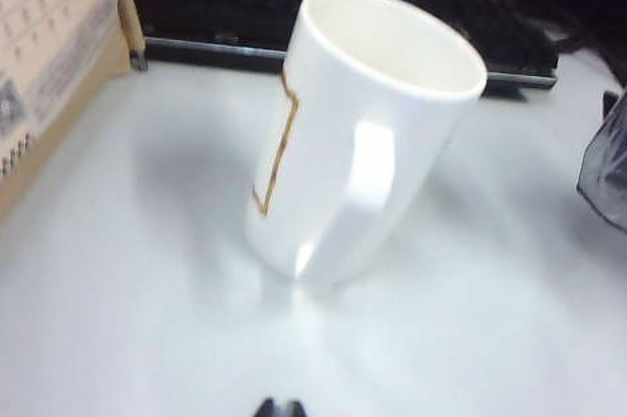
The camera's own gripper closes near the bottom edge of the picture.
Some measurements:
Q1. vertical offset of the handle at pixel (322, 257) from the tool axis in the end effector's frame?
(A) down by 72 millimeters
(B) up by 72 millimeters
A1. A

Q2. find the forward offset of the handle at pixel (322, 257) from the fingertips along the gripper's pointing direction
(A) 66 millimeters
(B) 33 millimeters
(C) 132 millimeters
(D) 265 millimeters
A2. C

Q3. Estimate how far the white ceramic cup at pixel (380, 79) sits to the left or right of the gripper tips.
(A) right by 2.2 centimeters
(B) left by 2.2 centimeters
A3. A

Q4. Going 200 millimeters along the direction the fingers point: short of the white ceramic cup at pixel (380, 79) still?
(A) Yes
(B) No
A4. B

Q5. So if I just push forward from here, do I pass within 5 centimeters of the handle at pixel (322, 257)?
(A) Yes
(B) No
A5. B

